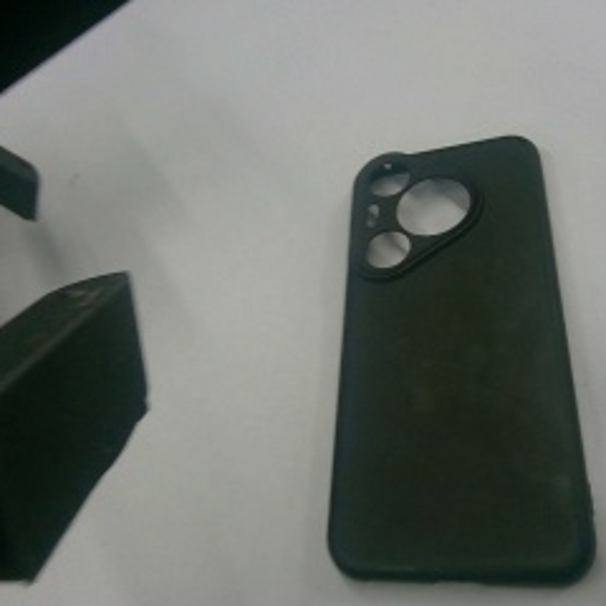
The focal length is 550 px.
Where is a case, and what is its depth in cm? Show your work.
Position in the image: (460, 380)
Edge pixels: (342, 359), (569, 359)
Span in pixels = 569 - 342 = 227 px
Actual span ≈ 7.6 cm
Depth = focal length × actual span / span in pixels = 550 × 7.6 / 227 = 18.4 cm
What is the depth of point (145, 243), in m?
0.275
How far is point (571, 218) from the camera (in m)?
0.206
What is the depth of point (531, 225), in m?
0.198
